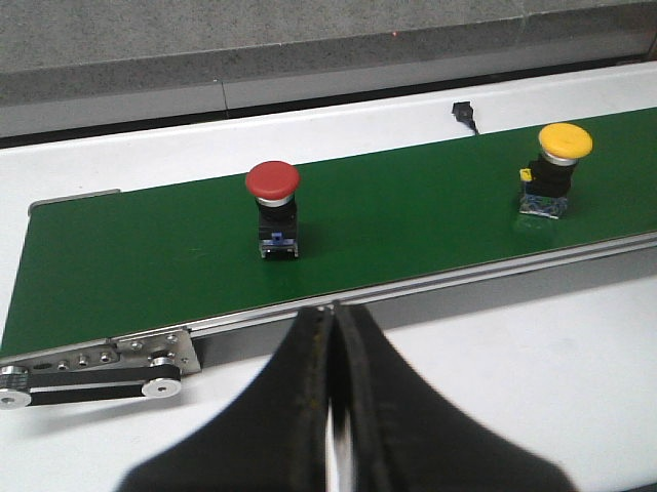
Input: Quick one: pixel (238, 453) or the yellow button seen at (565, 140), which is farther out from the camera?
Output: The yellow button seen at (565, 140).
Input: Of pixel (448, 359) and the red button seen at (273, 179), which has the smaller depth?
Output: The red button seen at (273, 179).
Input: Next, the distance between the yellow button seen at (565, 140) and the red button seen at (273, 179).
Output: 21.9 centimeters.
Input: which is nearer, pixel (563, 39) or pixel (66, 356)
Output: Pixel (66, 356).
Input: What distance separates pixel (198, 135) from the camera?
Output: 61.3 centimeters.
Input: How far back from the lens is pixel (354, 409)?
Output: 7.8 centimeters.
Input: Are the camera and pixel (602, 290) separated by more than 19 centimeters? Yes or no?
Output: Yes.
